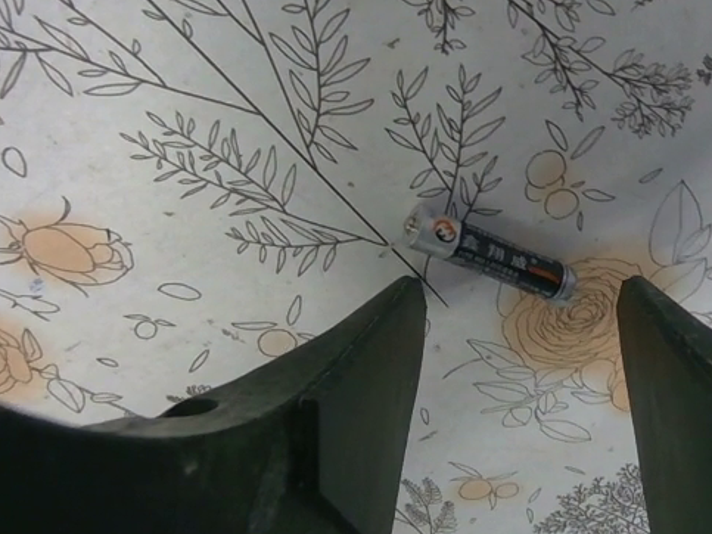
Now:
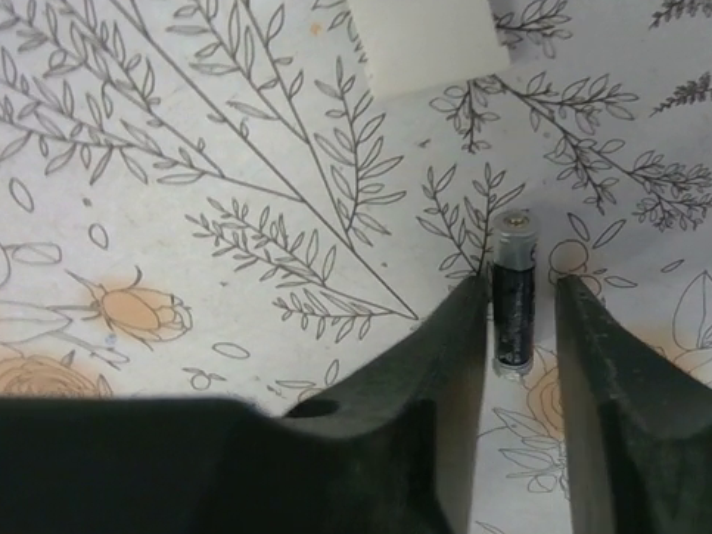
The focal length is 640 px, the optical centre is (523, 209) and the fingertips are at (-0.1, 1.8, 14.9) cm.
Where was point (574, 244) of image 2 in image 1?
[552, 154]
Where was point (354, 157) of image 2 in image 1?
[315, 60]
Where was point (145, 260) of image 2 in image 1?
[73, 189]
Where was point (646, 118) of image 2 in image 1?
[627, 13]
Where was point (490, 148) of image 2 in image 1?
[464, 48]
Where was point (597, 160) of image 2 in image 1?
[577, 60]
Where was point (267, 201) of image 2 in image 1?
[217, 114]
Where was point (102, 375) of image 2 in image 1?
[27, 329]
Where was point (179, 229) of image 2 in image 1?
[113, 150]
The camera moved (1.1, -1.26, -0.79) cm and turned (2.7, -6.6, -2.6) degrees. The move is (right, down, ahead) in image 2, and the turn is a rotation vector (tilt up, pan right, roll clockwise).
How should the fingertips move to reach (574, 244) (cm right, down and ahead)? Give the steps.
Match in image 1: (552, 154)
Lens distortion: small
Corrected for the turn = (552, 154) rotated by (-2.7, 6.6, 2.6) degrees = (628, 187)
Disparity in y = 187 - 244 = -57 px
Pixels from centre = 187 - 209 = -22 px
Depth = (focal length * move down - pixels from centre * move ahead) / disparity = (640 * (-1.26) - (-22) * (-0.79)) / (-57) = (-806.4 - 17.38) / (-57) = -823.78 / (-57) = 14.5 cm
Right of the camera = (x - centre x) * depth / focal length = (574 - 523) * 14.5 / 640 = 1.2 cm
Down from the camera = (y - centre y) * depth / focal length = (244 - 209) * 14.5 / 640 = 0.8 cm
From the fingertips = (right, down, depth) - fingertips = (1.2, 0.8, 14.5) - (-0.1, 1.8, 14.9) = (1.3, -1.0, -0.4) cm
Between the fingers? maybe
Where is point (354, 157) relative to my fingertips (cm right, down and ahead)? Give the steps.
Match in image 1: (315, 60)
Lens distortion: small
Corrected for the turn = (315, 60) rotated by (-2.7, 6.6, 2.6) degrees = (401, 88)
Disparity in y = 88 - 157 = -69 px
Pixels from centre = 88 - 209 = -121 px
Depth = (focal length * move down - pixels from centre * move ahead) / disparity = (640 * (-1.26) - (-121) * (-0.79)) / (-69) = (-806.4 - 95.59) / (-69) = -901.99 / (-69) = 13.1 cm
Right of the camera = (x - centre x) * depth / focal length = (354 - 523) * 13.1 / 640 = -3.5 cm
Down from the camera = (y - centre y) * depth / focal length = (157 - 209) * 13.1 / 640 = -1.1 cm
From the fingertips = (right, down, depth) - fingertips = (-3.5, -1.1, 13.1) - (-0.1, 1.8, 14.9) = (-3.4, -2.9, -1.8) cm
Between the fingers? no
